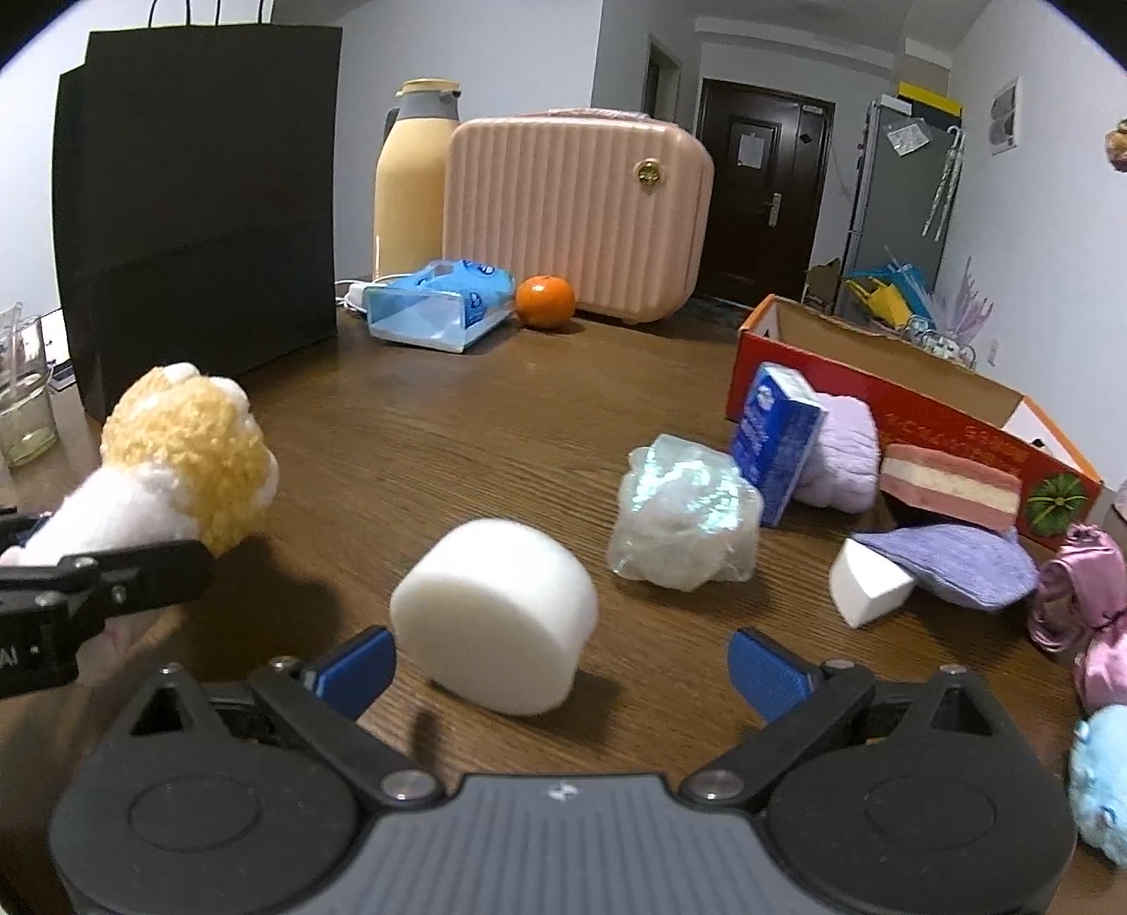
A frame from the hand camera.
Suppose the thermos gets carried past the pink layered sponge to its far side. Would it go left or right across the image?
right

Put a dot at the midpoint of the pink layered sponge and the shiny plastic wad: is the shiny plastic wad to the dot's right or left?
left

An arrow in the image starts at the tissue pack and ends at the shiny plastic wad. Ignoring vertical movement, which way does it point, left or right?
right

Is it false or true that the white foam cylinder near [496, 614] lies on the side of the white foam wedge opposite the left?
false

If you index the photo as a matrix with rows counted from the top, does the pink layered sponge sit in an earlier row than the tissue pack?
no

